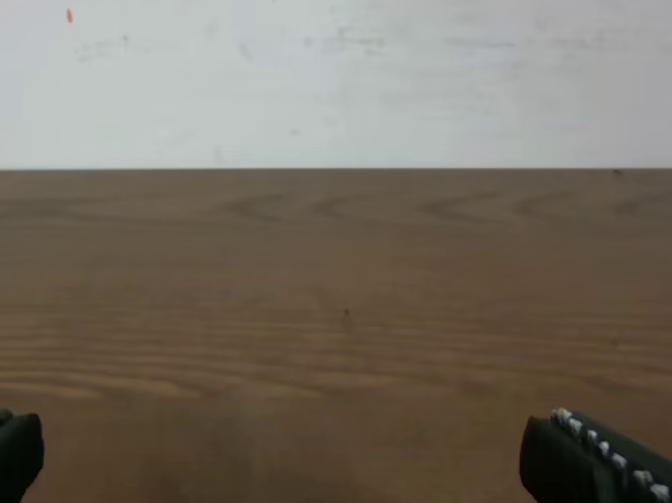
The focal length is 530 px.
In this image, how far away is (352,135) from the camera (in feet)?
2.003

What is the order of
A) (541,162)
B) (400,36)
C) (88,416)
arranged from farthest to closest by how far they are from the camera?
(541,162)
(400,36)
(88,416)

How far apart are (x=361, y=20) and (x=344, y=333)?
0.345 m

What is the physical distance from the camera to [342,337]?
1.227ft

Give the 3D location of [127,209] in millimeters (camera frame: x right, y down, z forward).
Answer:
(-213, -43, 517)

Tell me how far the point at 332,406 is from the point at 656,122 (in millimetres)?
548

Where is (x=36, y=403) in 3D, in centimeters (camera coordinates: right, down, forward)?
(-18.3, 9.3, 30.2)

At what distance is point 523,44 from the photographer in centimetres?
58.1

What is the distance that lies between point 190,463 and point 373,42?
1.492 ft

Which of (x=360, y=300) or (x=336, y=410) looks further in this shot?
(x=360, y=300)

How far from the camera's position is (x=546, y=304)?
422 millimetres

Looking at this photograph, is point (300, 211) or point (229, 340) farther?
point (300, 211)

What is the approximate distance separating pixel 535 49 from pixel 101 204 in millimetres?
488

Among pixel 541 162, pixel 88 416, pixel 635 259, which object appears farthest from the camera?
pixel 541 162

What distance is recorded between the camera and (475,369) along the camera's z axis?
356 millimetres

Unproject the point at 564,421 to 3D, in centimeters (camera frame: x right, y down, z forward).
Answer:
(3.9, 3.0, 9.5)

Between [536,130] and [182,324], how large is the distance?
0.470 m

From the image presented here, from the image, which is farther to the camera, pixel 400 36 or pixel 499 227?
pixel 400 36

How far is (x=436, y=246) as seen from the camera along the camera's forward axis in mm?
487

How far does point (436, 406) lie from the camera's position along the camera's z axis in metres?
0.326

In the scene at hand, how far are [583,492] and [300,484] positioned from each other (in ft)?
0.700

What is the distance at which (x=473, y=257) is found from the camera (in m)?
0.474

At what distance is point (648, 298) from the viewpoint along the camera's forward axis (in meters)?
0.439
